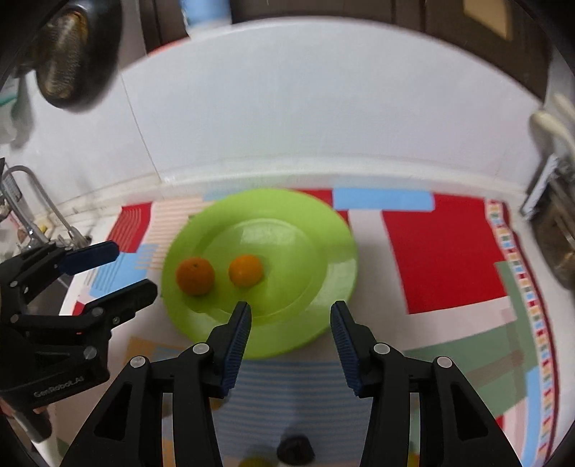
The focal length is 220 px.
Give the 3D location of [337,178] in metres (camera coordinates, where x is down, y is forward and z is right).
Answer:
(-0.093, 0.286, 0.063)

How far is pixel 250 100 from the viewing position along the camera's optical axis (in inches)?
8.56

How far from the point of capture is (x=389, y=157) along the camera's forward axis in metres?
0.27

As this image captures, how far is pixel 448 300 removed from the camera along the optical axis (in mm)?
197

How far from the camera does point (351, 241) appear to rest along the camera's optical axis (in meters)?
0.23

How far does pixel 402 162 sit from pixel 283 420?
0.34m

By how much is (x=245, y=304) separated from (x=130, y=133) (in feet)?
1.05

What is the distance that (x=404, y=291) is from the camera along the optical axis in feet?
0.69

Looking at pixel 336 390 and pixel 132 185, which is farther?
pixel 132 185

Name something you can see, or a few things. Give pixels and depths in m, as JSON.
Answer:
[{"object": "darker orange", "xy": [195, 276], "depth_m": 0.199}, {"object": "paler orange", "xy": [245, 270], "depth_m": 0.207}, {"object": "plate", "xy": [334, 230], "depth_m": 0.247}]

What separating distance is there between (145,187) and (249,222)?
20.6cm

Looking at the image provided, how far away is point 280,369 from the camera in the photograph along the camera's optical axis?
0.17 m

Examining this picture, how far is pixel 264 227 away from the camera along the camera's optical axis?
0.27 meters

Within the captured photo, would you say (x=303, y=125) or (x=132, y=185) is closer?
(x=303, y=125)

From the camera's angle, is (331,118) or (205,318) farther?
(331,118)

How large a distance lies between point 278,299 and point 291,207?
123mm

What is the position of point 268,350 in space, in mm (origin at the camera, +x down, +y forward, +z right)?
(86, 169, -18)

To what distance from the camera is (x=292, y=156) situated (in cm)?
28.1
